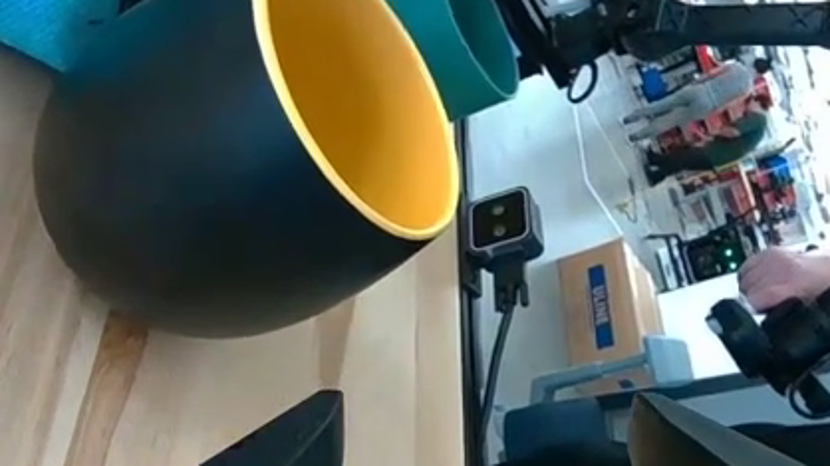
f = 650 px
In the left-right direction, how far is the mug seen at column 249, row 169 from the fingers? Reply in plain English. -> Roughly 0.056 m left for the mug seen at column 249, row 169.
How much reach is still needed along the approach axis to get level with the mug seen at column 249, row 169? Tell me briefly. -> Around 0.060 m to go.
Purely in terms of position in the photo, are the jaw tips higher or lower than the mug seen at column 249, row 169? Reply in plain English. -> In the photo, the jaw tips appear lower than the mug seen at column 249, row 169.
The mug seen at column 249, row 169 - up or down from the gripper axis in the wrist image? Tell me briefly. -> Needs to go up.
